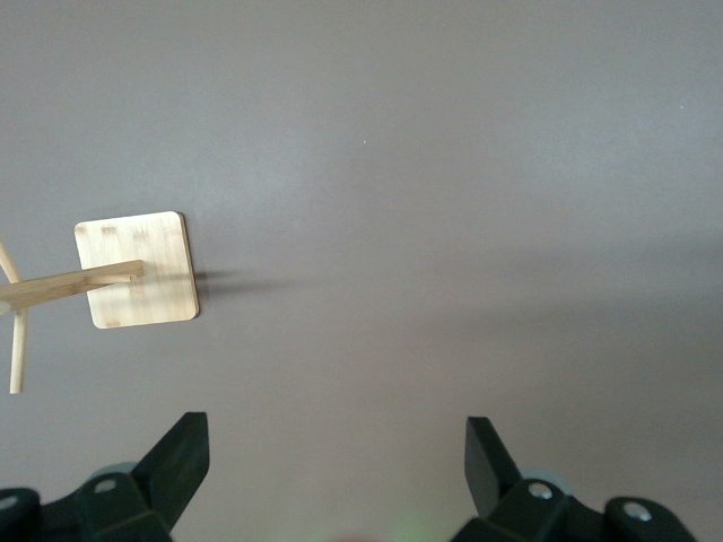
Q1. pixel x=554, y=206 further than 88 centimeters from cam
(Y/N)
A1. N

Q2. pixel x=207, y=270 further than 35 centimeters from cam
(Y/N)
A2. Y

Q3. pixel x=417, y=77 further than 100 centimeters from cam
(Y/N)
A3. N

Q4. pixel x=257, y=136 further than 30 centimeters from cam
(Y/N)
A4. Y

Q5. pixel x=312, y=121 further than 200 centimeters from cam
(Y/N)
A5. N

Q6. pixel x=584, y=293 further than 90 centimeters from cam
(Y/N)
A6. N

